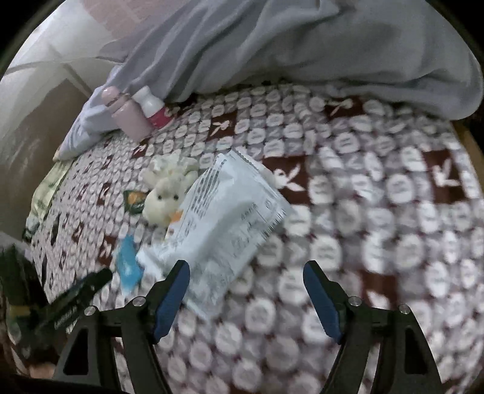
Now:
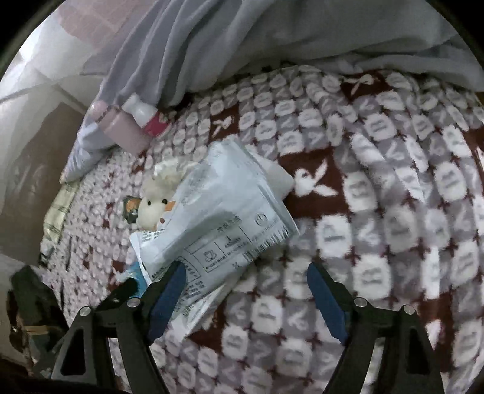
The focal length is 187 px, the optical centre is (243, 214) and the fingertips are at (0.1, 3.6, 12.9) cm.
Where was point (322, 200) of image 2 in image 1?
[291, 194]
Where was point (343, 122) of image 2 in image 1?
[316, 137]
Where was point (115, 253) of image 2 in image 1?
[108, 228]
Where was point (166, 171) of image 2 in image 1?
[170, 165]
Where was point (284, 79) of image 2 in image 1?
[278, 95]
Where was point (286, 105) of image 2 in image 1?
[276, 117]
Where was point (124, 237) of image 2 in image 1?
[119, 214]
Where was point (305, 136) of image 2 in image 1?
[286, 145]
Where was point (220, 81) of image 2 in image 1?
[224, 88]
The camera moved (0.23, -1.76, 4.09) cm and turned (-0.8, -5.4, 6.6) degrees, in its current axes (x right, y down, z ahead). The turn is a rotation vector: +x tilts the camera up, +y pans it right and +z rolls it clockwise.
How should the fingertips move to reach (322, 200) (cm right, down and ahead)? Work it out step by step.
Match in image 1: (291, 194)
Lens distortion: small
Corrected for the turn = (291, 194) rotated by (0.8, 5.4, -6.6) degrees = (307, 184)
Disparity in y = 184 - 200 = -16 px
Pixels from centre = 184 - 214 = -30 px
Depth = (focal length * move down - pixels from centre * move ahead) / disparity = (187 * (-1.76) - (-30) * 4.09) / (-16) = (-329.12 - (-122.7)) / (-16) = -206.42 / (-16) = 12.9 cm
Right of the camera ≈ 5.8 cm
Down from the camera ≈ -1.0 cm
From the fingertips = (right, down, depth) - fingertips = (5.8, -1.0, 12.9) - (0.1, 3.6, 12.9) = (5.7, -4.6, 0.0) cm
Between the fingers? no
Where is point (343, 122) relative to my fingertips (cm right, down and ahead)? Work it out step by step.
Match in image 1: (316, 137)
Lens distortion: too large to triangulate
Estimated depth ≈ 11.8 cm
Right of the camera ≈ 7.8 cm
Down from the camera ≈ -7.2 cm
From the fingertips = (right, down, depth) - fingertips = (7.8, -7.2, 11.8) - (0.1, 3.6, 12.9) = (7.7, -10.8, -1.1) cm
Between the fingers? no
